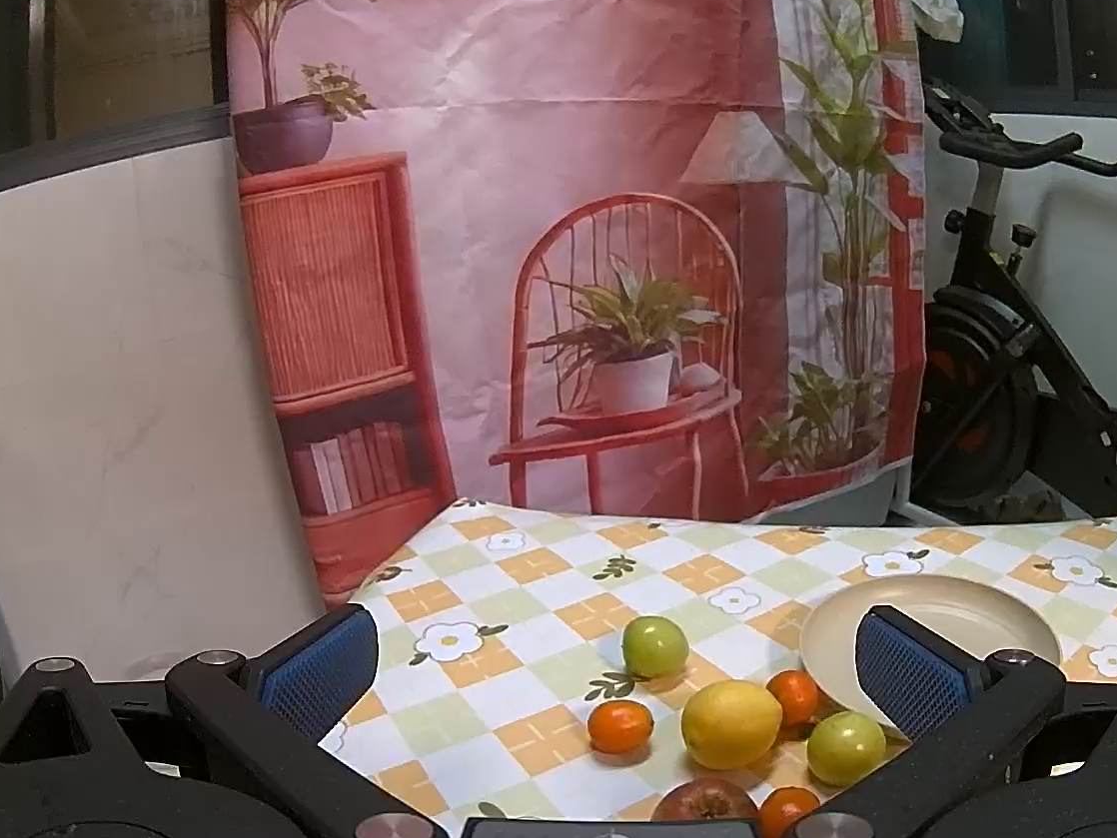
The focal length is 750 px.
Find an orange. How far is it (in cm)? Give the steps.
Position in the image: (619, 723)
Opposite edges: (586, 727), (651, 727)
Size in pixels = 651 - 586 = 65 px
Actual size ≈ 4.1 cm
Depth = focal length · actual size / size in pixels = 750 · 4.1 / 65 = 47.3 cm
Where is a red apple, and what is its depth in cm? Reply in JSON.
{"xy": [708, 795], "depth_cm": 34.5}
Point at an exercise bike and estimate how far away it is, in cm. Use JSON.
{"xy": [991, 425], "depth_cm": 147.9}
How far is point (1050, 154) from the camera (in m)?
1.044
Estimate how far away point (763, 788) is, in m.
0.413
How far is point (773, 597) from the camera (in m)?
0.615
